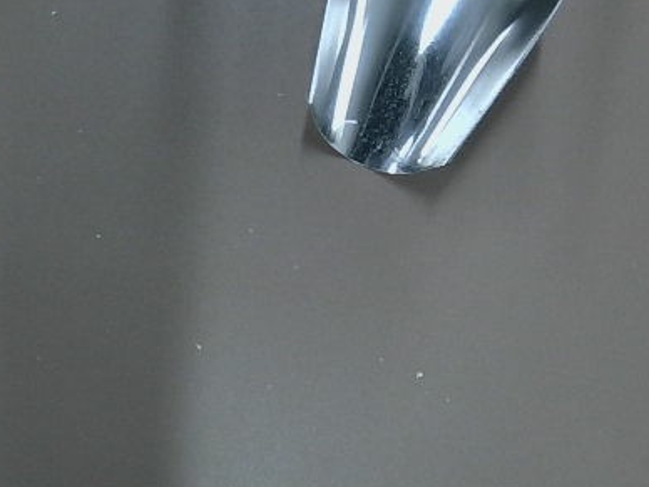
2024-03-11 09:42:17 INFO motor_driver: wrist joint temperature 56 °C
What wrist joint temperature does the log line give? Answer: The log line gives a wrist joint temperature of 56 °C.
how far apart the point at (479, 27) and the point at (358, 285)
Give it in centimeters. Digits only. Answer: 12.6
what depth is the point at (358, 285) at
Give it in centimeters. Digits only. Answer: 36.0
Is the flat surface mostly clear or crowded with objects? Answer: The surface is mostly clear.
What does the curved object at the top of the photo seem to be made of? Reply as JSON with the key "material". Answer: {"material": "metal"}
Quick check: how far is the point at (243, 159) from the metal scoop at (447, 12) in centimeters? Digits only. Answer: 11.1
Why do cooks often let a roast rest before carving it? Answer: Resting lets the juices settle back into the meat, so less runs out when it is cut.
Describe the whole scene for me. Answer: A shiny, curved metal piece that looks like a scoop comes in from the top of the photo. Below it is a plain grey-brown surface with a few tiny pale specks scattered on it. Nothing else is in view.
